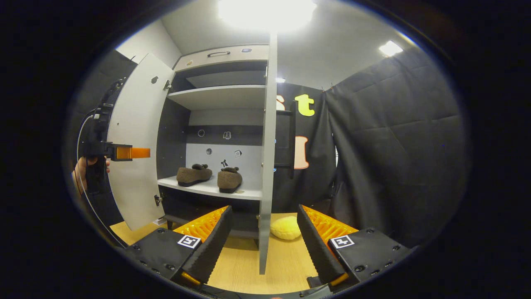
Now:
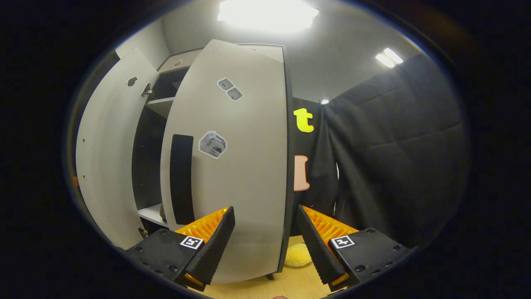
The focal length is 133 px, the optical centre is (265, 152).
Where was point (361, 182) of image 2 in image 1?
[356, 164]
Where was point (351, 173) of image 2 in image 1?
[348, 155]
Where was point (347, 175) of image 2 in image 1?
[344, 157]
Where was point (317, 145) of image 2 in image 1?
[318, 128]
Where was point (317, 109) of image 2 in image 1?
[319, 95]
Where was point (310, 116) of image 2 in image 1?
[311, 101]
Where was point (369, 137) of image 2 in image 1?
[363, 122]
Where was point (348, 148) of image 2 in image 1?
[345, 132]
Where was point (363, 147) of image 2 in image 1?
[358, 131]
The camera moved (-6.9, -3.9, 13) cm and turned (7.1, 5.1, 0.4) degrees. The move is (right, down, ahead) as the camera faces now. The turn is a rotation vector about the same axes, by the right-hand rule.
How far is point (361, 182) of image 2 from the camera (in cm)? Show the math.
In image 1: (356, 164)
Lens distortion: too large to triangulate
Depth ≈ 70.4 cm
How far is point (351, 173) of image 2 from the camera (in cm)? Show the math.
In image 1: (348, 155)
Lens distortion: too large to triangulate
Depth ≈ 80.6 cm
